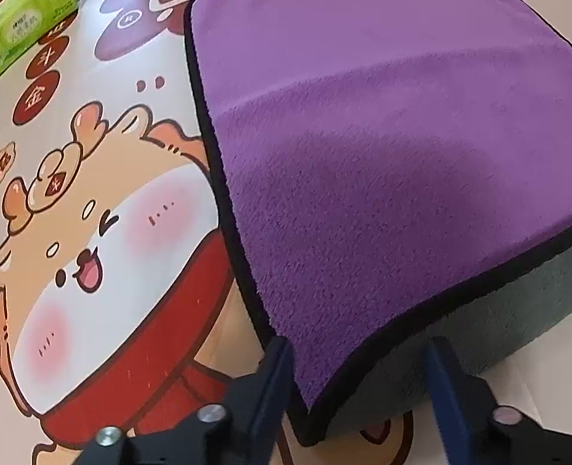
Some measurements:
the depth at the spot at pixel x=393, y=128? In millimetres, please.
174 mm.

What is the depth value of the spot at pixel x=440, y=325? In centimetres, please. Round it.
12 cm.

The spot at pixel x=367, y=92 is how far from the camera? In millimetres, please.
186 mm.

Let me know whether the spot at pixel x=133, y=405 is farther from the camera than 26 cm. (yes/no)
No.

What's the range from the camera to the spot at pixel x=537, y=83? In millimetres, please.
182 mm.

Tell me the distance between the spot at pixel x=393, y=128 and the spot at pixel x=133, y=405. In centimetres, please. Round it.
18 cm.

